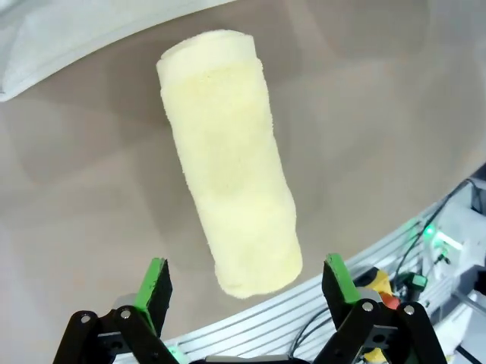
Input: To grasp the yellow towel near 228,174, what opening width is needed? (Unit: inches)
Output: about 2.8 inches
